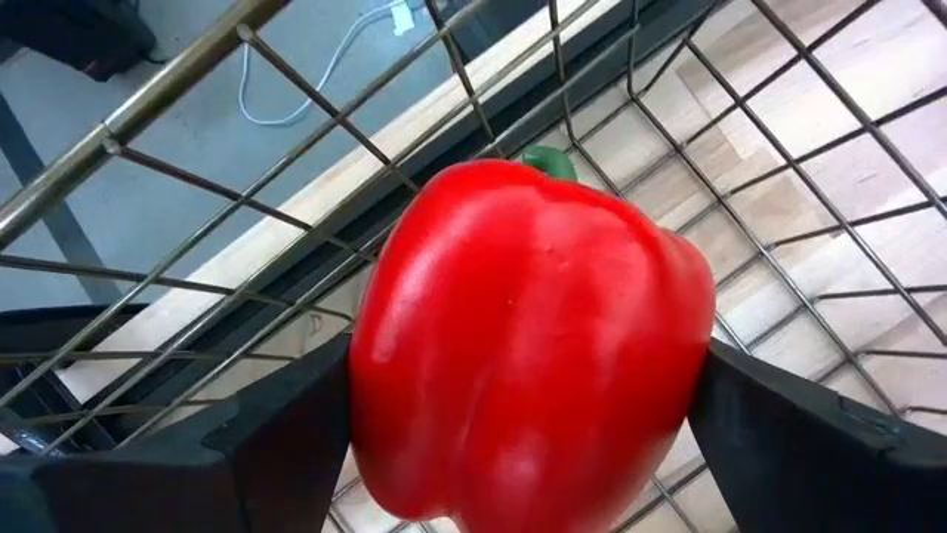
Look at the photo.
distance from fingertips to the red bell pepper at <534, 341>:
27mm
